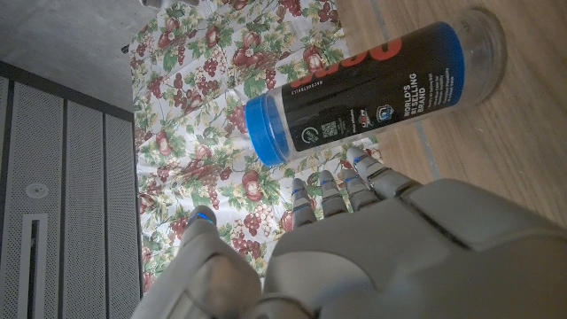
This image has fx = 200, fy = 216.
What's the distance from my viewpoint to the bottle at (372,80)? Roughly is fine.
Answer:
The range from the camera to the bottle at (372,80) is 0.14 m.
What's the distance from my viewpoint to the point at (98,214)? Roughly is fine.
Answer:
The range from the camera to the point at (98,214) is 1.15 m.
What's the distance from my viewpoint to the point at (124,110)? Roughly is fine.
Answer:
The range from the camera to the point at (124,110) is 1.45 m.
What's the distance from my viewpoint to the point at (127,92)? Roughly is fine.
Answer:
The range from the camera to the point at (127,92) is 1.31 m.
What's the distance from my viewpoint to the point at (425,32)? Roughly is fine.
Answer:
The range from the camera to the point at (425,32) is 0.14 m.
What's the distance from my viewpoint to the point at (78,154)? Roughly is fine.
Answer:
The range from the camera to the point at (78,154) is 1.14 m.
